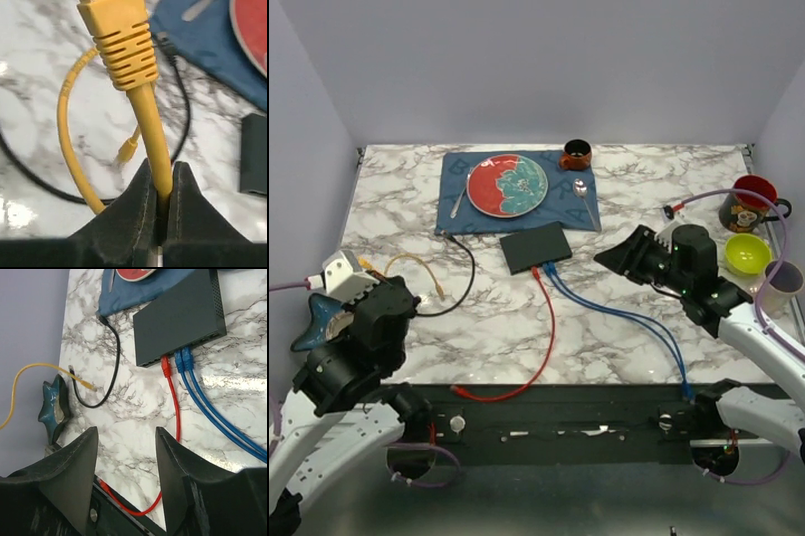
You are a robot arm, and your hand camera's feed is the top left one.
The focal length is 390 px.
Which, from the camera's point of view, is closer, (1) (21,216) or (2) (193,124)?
(1) (21,216)

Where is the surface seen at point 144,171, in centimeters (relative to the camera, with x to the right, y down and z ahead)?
(0.4, 1.3, 13.1)

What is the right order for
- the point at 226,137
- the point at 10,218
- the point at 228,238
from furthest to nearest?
1. the point at 226,137
2. the point at 10,218
3. the point at 228,238

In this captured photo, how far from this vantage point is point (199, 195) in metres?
0.107

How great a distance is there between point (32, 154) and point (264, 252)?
37.1 cm

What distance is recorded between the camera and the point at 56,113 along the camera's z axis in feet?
1.342

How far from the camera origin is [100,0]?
9.0cm

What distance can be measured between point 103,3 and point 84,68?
1.151ft

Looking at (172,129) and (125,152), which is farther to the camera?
(172,129)

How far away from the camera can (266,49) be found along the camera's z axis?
53.6 cm

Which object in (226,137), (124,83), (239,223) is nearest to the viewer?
(124,83)

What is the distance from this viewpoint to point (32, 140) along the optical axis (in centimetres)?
39.2

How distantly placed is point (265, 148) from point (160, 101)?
14.2 cm

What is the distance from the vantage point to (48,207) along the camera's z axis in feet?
1.241

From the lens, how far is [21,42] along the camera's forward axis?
0.419 metres

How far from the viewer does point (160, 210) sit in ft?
0.317

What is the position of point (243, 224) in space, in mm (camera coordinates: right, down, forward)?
(130, 108, 449)

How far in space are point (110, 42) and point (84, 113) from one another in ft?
1.081

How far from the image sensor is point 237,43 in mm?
521

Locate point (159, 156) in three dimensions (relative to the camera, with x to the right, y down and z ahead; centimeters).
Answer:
(0.7, 0.6, 11.1)

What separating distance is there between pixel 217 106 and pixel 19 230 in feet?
0.887

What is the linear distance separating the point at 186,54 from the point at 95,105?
0.446 ft

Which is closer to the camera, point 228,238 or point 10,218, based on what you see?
point 228,238
